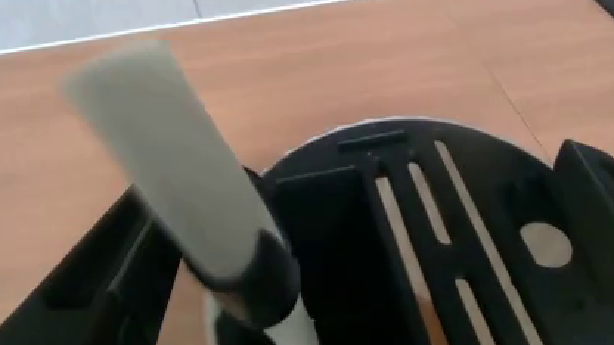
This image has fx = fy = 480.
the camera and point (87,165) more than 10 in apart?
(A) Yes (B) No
(A) Yes

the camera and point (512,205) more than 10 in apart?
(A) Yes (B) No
(B) No

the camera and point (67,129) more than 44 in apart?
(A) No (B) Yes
(A) No

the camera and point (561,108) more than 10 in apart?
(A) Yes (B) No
(A) Yes

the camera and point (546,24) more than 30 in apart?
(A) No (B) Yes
(A) No

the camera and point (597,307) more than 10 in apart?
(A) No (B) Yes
(A) No

